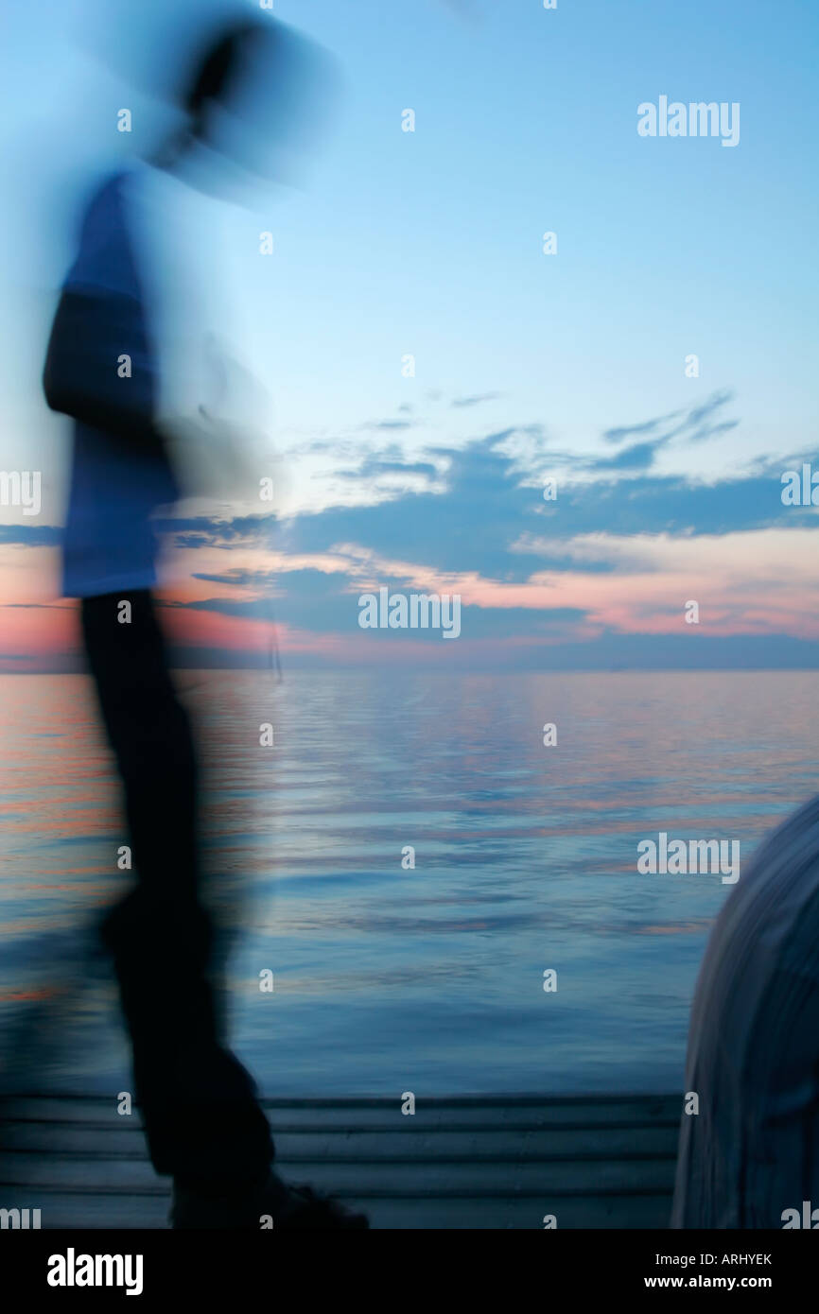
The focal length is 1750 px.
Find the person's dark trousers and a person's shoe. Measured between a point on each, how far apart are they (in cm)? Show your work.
Person's dark trousers: at (165, 916), depth ≈ 235.8 cm
Person's shoe: at (262, 1209), depth ≈ 247.1 cm
Gap across the image ≈ 44.7 cm
Depth gap = 247.1 - 235.8 = 11.3 cm
Distance = sqrt(gap across the image^2 + depth gap^2) = sqrt(44.7^2 + 11.3^2) = 46.1 cm
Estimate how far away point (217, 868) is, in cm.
240.6
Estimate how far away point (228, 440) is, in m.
2.380
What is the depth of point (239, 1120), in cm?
244.9
